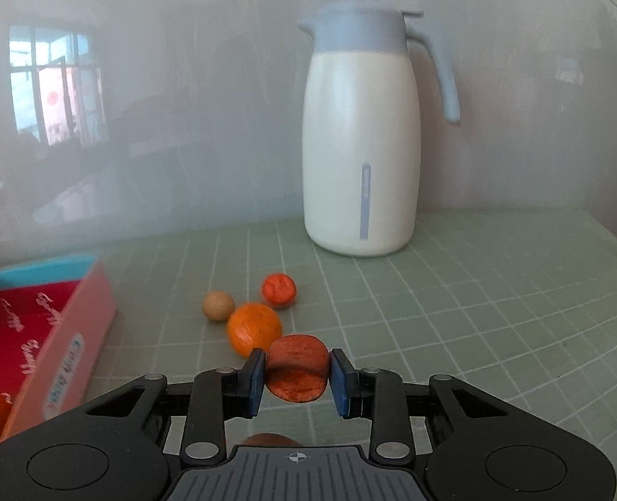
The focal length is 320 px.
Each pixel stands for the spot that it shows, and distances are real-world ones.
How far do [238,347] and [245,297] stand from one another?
0.274ft

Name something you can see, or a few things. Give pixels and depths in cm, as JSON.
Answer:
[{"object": "white jug", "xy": [361, 151], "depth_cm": 28.9}, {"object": "green gridded bench", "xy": [472, 325], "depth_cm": 24.1}, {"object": "red cardboard box", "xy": [58, 325], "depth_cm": 16.6}, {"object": "flattened reddish-orange fruit", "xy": [298, 372], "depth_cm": 12.5}, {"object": "tan ball", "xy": [219, 306], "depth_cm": 24.9}, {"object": "small red fruit", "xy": [278, 289], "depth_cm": 26.6}]

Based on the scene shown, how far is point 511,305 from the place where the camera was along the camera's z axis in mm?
261

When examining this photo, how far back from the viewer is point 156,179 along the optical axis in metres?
0.400

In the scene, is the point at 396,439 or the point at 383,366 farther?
the point at 383,366

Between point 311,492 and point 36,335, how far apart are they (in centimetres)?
32.5

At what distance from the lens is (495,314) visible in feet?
0.828

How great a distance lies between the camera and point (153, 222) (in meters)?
0.425

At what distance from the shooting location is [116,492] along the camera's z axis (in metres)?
0.038

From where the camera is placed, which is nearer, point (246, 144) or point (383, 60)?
point (383, 60)

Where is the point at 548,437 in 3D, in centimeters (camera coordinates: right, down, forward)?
(5.8, 4.2, 5.1)

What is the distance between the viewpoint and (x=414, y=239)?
0.375m

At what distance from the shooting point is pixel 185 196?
0.416 m

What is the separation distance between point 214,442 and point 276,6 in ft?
1.428

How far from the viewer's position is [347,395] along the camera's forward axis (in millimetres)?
98

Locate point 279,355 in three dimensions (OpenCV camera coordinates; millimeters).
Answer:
(-12, 44, 131)

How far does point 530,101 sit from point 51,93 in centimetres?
72.7

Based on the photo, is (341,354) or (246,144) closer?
(341,354)
